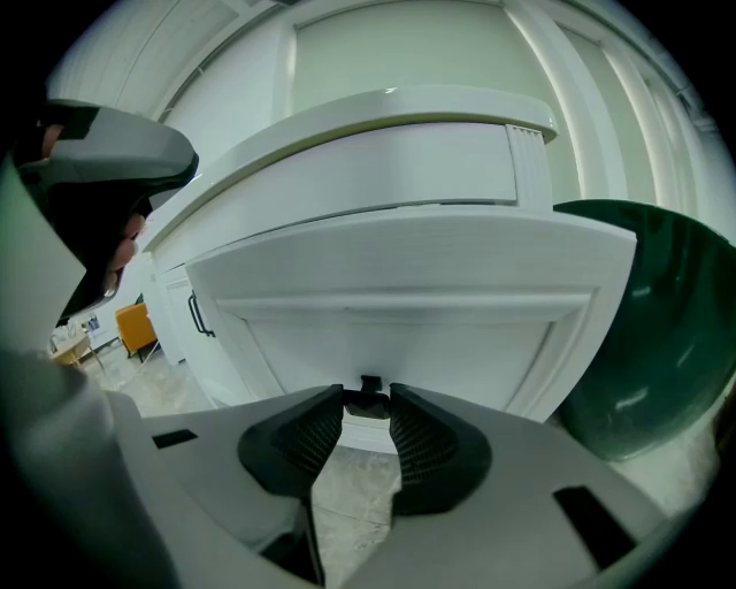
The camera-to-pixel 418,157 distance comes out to 143 millimetres.
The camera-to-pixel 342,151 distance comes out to 157 millimetres.
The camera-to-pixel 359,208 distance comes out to 175 millimetres.
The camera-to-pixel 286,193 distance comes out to 186 millimetres.
